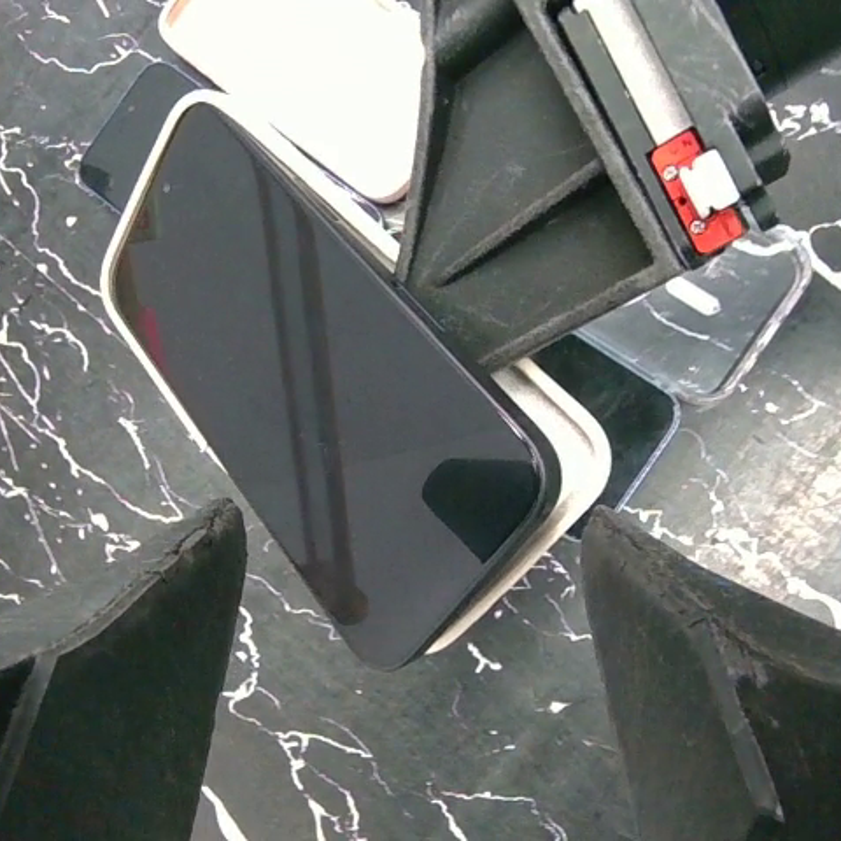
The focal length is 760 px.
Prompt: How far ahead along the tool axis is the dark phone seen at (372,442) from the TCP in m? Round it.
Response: Estimated 0.03 m.

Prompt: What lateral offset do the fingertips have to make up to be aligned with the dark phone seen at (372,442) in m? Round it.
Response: Best guess: 0.01 m left.

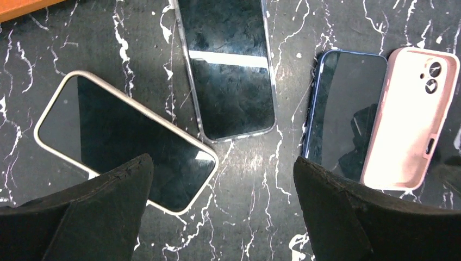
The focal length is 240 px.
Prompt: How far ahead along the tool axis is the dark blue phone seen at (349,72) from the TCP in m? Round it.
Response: Estimated 0.11 m.

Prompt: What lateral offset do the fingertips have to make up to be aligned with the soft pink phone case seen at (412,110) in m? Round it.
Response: Best guess: 0.20 m right.

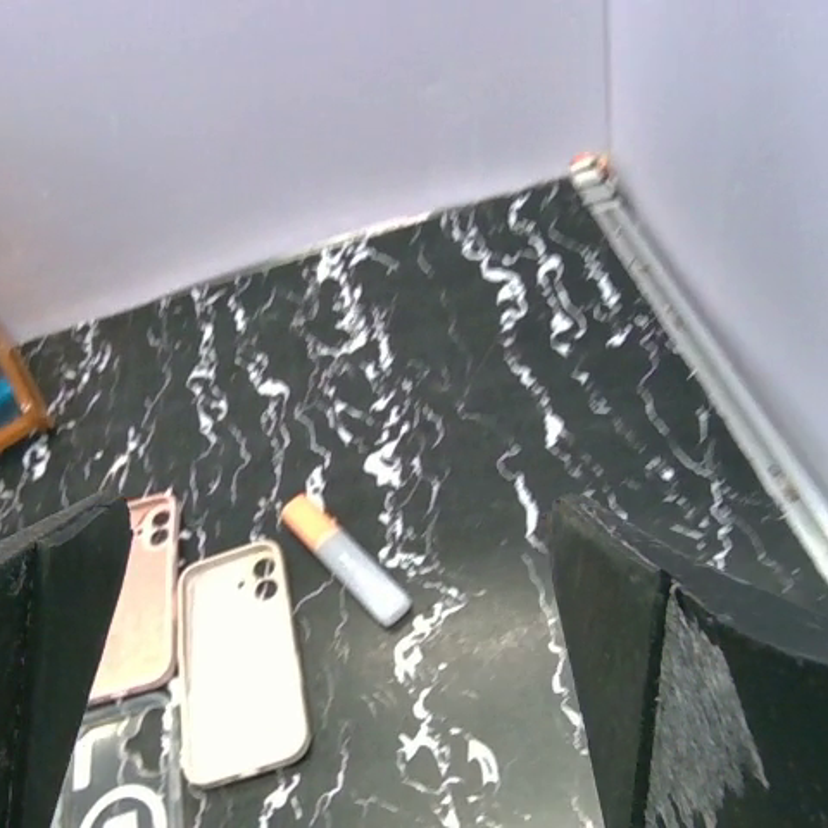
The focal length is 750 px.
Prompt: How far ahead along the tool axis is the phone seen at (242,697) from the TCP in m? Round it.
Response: Estimated 0.08 m.

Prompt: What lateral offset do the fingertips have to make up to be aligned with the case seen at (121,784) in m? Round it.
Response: Best guess: 0.14 m left.

